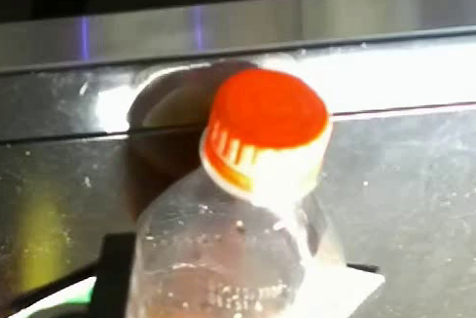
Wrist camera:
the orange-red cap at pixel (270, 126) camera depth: 17.8 centimetres
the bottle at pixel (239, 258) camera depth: 19.6 centimetres
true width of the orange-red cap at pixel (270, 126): 3.0 centimetres
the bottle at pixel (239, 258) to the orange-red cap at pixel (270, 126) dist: 4.0 centimetres
